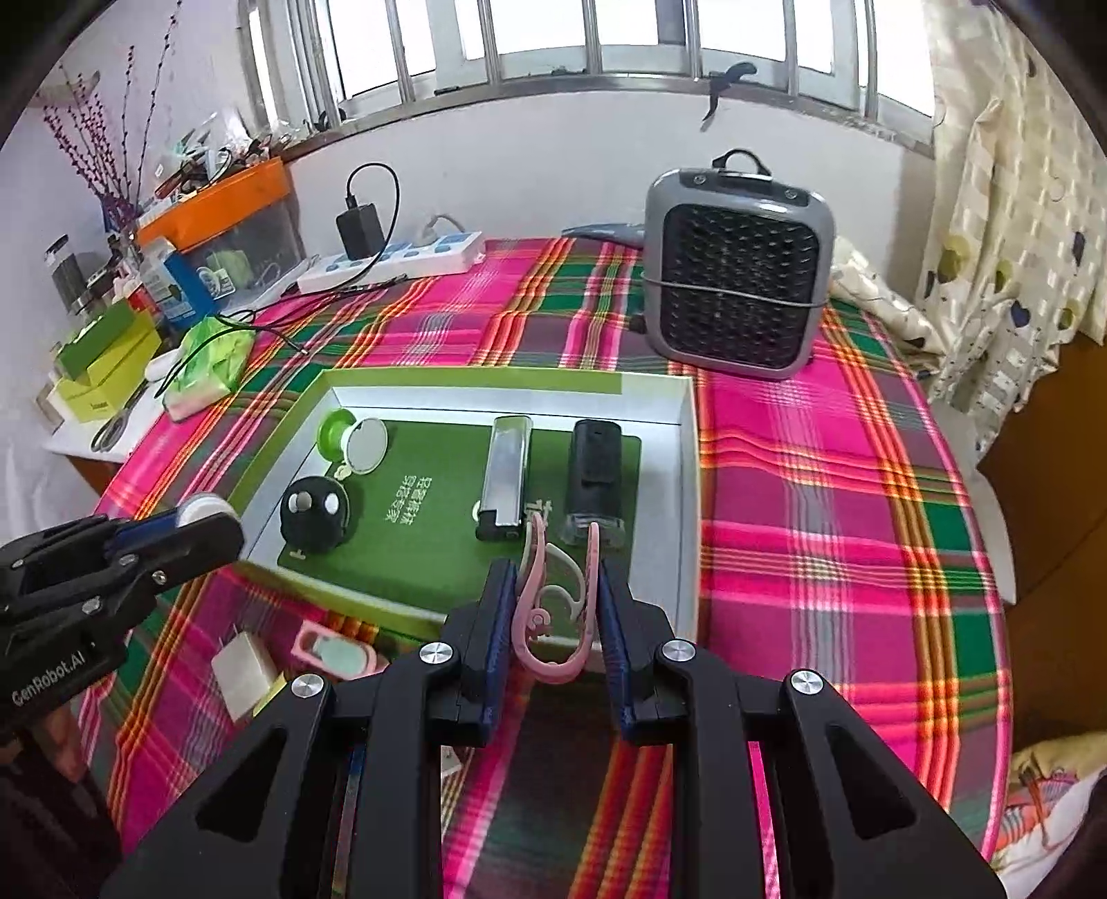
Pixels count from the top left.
Relative to the pink case at (x=335, y=651), is the black cylinder up or down in the image? Answer: up
Relative to the black round fob, tell me if the black cylinder is right or left in the image. Answer: right
To put the black round fob where the silver lighter is, should it go right or left in the photo? Answer: right
right or left: where does the green-capped spool have to go to get to the pink curved clip? Answer: right
